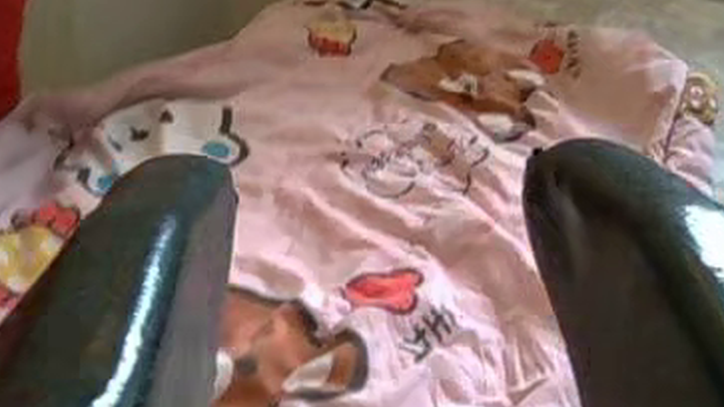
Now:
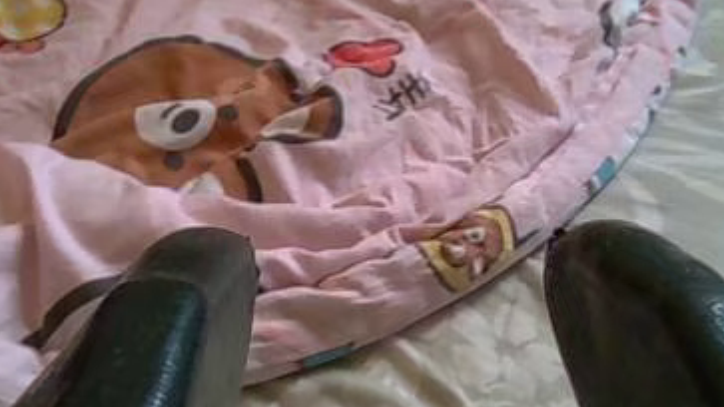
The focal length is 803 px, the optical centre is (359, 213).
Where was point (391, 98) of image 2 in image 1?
[417, 337]
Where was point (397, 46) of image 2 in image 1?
[417, 277]
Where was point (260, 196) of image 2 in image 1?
out of view
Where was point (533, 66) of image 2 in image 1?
hidden
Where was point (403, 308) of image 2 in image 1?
out of view
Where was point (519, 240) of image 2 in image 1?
out of view
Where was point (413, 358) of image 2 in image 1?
out of view
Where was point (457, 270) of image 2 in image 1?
out of view
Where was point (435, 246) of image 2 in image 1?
out of view
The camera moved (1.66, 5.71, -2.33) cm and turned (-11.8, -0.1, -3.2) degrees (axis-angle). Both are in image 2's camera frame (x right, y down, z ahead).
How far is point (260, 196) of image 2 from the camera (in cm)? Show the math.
Same point in image 1: out of view, so can't triangulate
Depth ≈ 52.8 cm
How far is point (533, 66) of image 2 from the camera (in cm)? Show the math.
Same point in image 1: hidden, so can't triangulate
Depth ≈ 63.3 cm
